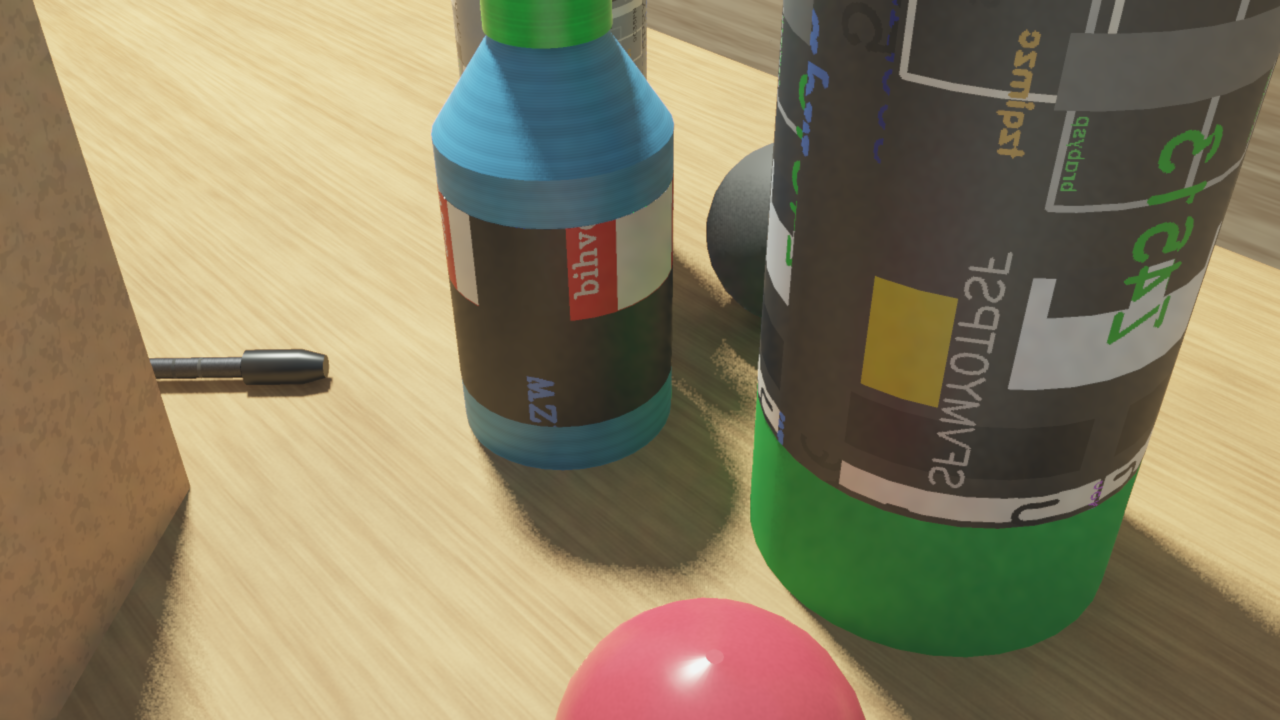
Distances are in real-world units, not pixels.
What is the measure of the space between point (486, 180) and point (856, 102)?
0.096 metres

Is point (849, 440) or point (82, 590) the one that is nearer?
point (849, 440)

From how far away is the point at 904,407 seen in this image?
219 millimetres

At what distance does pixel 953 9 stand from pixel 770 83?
348 millimetres

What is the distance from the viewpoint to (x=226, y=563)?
0.280 meters

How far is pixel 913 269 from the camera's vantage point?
0.202m

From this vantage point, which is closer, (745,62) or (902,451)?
(902,451)

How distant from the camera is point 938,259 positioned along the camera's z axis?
19.9 cm

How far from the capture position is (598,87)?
10.14 inches

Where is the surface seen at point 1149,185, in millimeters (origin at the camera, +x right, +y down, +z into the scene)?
(84, -29, 188)

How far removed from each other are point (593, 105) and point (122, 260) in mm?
219

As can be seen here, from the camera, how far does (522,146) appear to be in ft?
0.837

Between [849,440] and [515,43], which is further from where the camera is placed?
[515,43]

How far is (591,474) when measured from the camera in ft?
1.000

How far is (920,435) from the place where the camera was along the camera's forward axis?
221 mm

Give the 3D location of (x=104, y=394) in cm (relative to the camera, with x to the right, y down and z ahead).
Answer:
(-12.1, 0.8, 25.8)

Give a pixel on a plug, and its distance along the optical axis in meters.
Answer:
(249, 367), 0.331 meters

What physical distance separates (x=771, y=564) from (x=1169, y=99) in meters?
0.142
